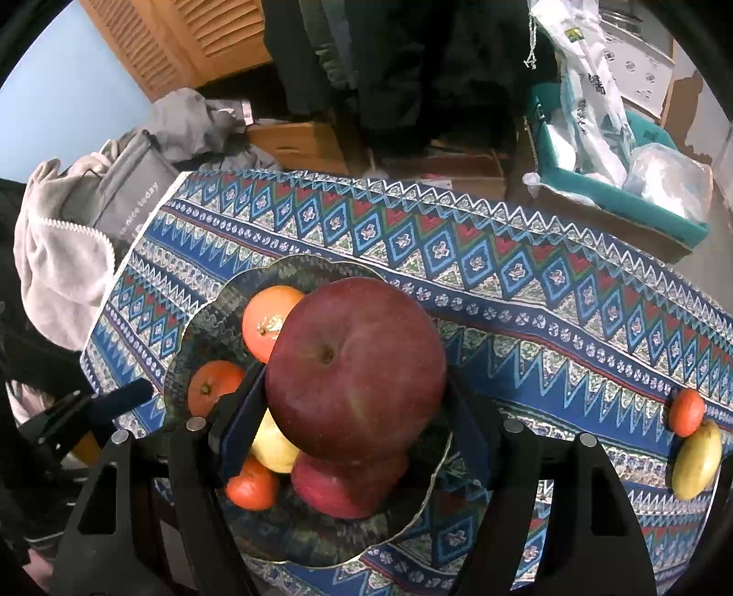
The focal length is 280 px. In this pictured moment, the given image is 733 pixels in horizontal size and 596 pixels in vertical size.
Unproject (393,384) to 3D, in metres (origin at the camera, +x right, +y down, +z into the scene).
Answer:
(0.012, 0.026, 0.081)

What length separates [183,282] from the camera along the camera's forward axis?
329mm

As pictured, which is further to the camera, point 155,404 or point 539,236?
point 155,404

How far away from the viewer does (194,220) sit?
0.349m

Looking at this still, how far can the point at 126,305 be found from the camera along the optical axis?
333 millimetres

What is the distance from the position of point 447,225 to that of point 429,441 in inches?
7.08

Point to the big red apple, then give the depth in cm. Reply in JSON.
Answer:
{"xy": [358, 362], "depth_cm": 8.4}

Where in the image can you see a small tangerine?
[686,411]

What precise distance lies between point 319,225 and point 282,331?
20.3cm

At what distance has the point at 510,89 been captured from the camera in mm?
314

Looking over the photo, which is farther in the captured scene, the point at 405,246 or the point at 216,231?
the point at 216,231

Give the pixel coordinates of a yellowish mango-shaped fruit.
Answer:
(697, 461)

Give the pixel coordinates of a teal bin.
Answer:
(632, 197)

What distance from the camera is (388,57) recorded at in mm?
299

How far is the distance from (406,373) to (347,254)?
203 mm

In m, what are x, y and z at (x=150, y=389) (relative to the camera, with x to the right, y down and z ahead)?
(-0.154, 0.070, 0.164)

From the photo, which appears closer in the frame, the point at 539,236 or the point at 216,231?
the point at 539,236

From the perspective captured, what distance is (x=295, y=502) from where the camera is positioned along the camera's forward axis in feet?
0.614

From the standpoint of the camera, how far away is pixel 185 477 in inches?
1.97

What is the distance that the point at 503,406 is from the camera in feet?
0.545

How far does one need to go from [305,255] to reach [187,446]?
19.8cm
